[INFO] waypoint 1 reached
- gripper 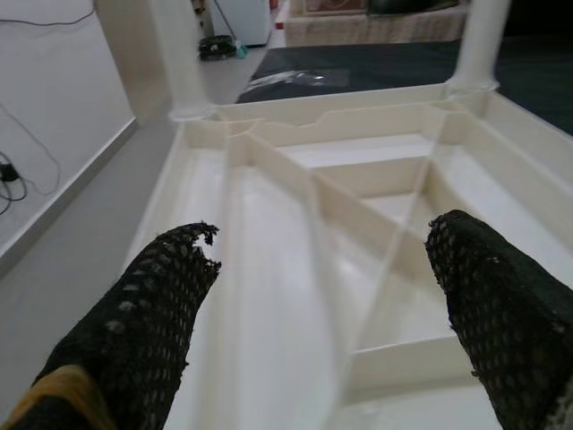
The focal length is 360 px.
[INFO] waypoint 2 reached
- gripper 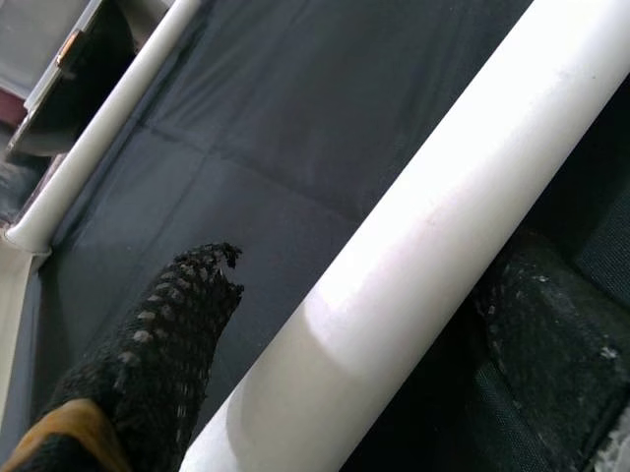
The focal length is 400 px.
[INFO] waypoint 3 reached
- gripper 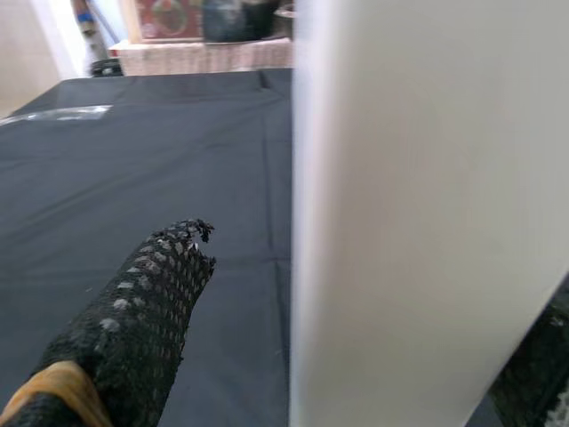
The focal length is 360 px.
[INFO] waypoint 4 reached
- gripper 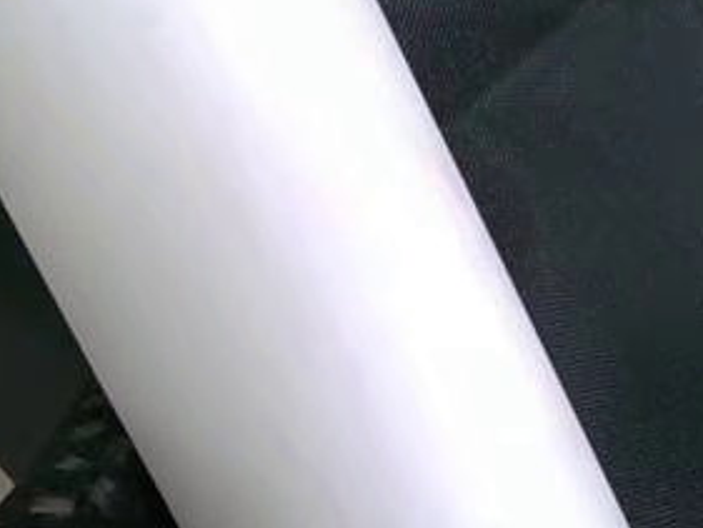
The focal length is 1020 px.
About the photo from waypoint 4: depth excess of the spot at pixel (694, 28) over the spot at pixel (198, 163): 48 mm
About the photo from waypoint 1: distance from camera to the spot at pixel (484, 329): 72 mm
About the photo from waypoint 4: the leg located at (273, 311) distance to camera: 64 mm
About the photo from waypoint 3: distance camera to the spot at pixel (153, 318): 65 mm
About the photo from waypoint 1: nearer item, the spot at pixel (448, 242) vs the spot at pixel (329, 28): the spot at pixel (448, 242)
